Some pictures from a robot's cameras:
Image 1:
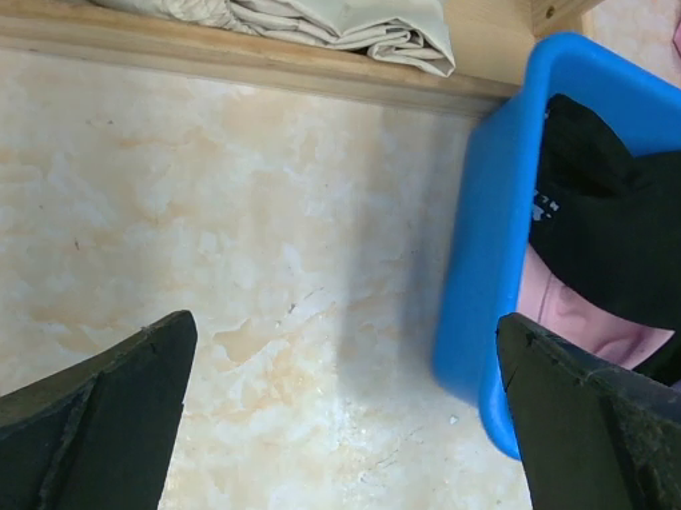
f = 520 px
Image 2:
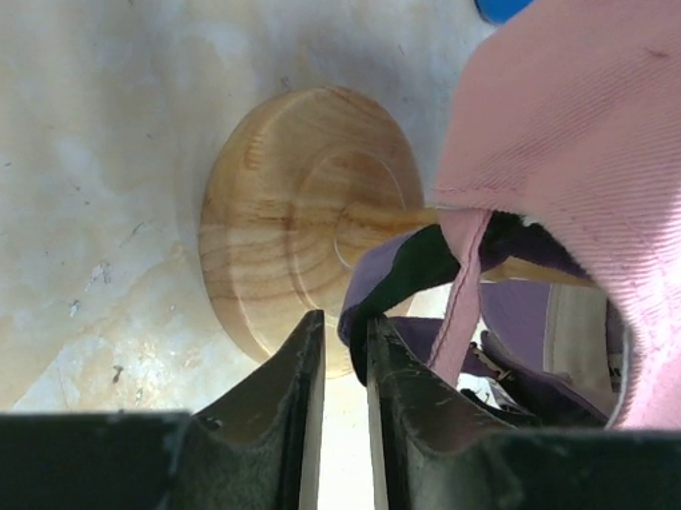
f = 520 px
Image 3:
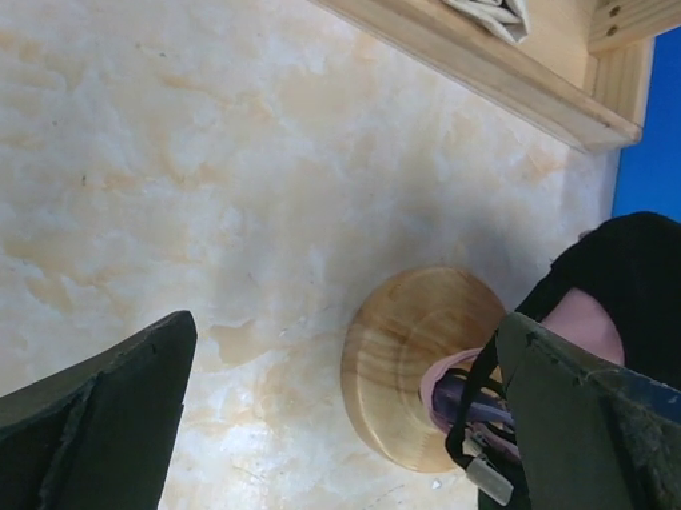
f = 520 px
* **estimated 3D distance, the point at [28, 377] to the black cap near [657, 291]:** 31.1cm
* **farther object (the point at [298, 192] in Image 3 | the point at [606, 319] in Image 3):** The point at [298, 192] in Image 3
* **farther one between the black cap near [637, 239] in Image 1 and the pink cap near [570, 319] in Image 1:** The pink cap
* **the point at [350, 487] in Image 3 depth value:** 36.9cm
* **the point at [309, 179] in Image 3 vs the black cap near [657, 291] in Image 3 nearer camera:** The black cap near [657, 291] in Image 3
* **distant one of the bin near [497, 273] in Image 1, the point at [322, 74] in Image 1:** The point at [322, 74] in Image 1
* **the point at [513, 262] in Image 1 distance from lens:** 32.4cm
